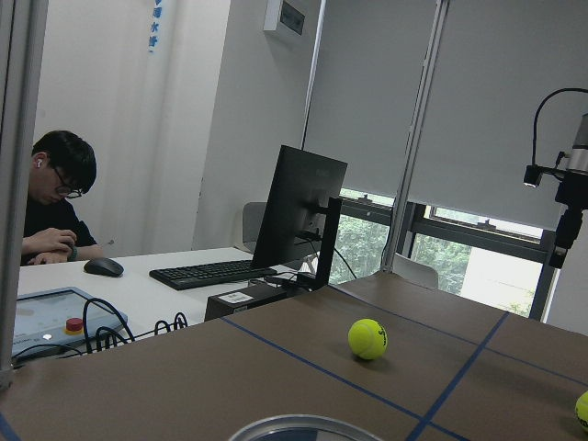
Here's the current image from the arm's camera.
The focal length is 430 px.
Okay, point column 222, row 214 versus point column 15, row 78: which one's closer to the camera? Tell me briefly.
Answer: Should be point column 15, row 78.
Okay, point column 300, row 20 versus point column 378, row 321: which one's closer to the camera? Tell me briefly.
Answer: Point column 378, row 321 is in front.
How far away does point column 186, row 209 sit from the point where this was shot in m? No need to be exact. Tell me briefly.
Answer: Around 2.4 m.
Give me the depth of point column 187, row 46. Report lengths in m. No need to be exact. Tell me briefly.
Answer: Roughly 2.4 m from the viewpoint.
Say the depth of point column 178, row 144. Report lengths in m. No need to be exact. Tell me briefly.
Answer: The camera is 2.4 m from point column 178, row 144.
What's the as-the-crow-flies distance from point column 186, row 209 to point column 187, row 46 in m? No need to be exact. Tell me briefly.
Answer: About 0.9 m, straight-line.
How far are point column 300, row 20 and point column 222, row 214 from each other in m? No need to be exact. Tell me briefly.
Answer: Straight line: 1.3 m.
